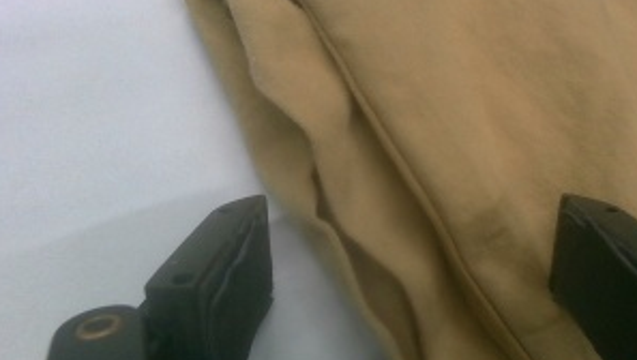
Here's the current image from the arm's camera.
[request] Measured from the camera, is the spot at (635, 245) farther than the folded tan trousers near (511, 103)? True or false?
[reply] False
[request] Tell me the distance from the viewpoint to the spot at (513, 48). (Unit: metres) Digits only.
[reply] 0.112
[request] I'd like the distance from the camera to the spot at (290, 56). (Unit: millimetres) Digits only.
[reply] 94
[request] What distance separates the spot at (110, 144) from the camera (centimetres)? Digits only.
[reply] 11.4
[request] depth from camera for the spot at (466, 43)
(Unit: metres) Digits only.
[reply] 0.107
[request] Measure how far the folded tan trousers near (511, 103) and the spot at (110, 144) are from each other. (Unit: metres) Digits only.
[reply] 0.093
